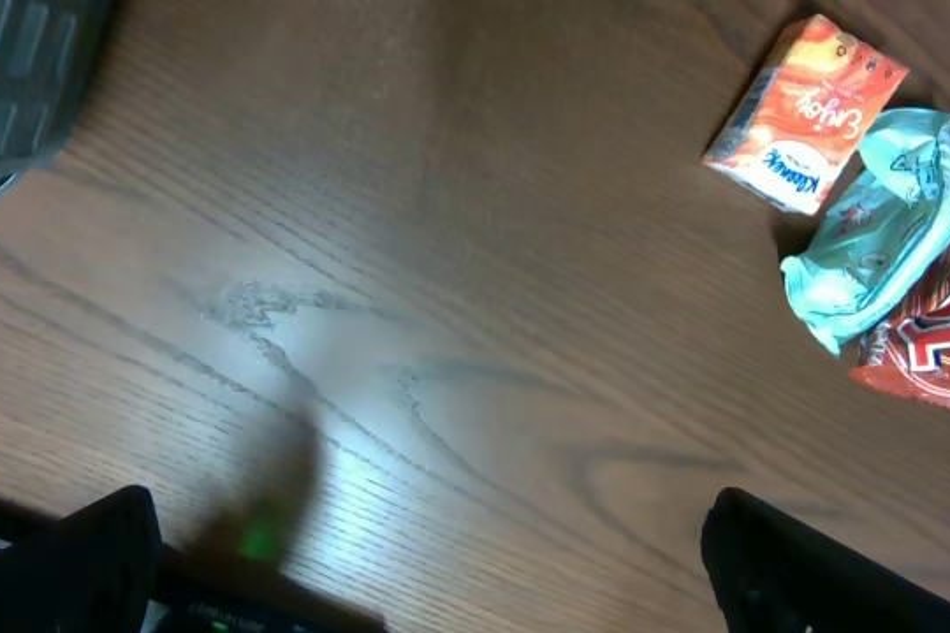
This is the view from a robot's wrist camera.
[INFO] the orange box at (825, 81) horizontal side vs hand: Right
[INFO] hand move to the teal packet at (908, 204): Right: 23cm, then up: 0cm, then forward: 19cm
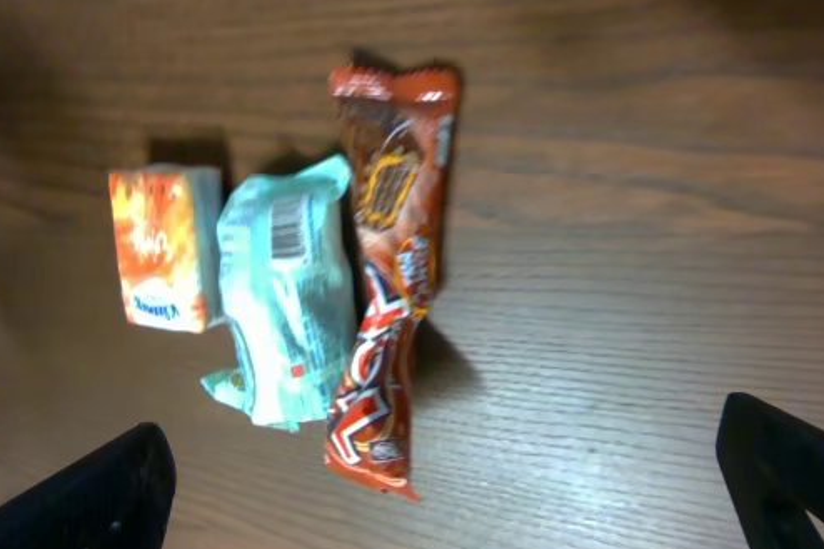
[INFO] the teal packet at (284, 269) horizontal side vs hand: Left
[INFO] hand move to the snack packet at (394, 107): Left: 1cm, then up: 4cm, then forward: 14cm
